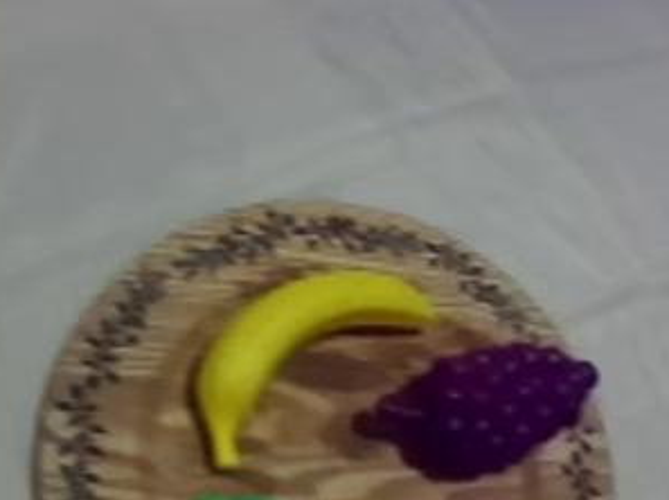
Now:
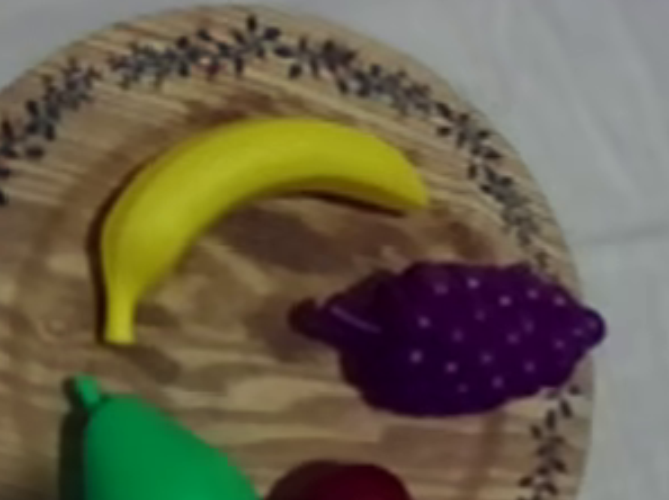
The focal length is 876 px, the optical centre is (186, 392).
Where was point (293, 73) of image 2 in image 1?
[311, 245]
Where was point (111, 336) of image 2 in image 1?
[221, 462]
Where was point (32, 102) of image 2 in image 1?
[121, 303]
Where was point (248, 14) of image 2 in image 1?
[266, 209]
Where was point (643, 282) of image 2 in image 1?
[623, 338]
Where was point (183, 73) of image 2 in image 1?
[229, 262]
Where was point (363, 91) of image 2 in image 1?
[366, 247]
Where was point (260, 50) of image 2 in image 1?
[281, 233]
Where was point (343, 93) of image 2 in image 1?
[351, 252]
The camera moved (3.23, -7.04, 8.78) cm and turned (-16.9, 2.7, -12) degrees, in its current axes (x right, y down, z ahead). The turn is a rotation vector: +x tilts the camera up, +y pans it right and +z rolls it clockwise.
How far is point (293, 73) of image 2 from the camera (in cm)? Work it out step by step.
In image 1: (311, 245)
Lens distortion: too large to triangulate
Estimated depth ≈ 37.9 cm
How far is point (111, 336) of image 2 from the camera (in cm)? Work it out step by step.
In image 1: (221, 462)
Lens distortion: small
With the camera's turn undone = (221, 462) rotated by (16.9, -2.7, 12) degrees = (192, 204)
Disparity in y = 204 − 336 = -132 px
Pixels from centre = 204 − 392 = -188 px
Depth = (focal length × move down − pixels from centre × move ahead) / disparity = (876 × (-7.04) − (-188) × 8.78) / (-132) = (-6167.04 − (-1650.64)) / (-132) = -4516.4 / (-132) = 34.2 cm
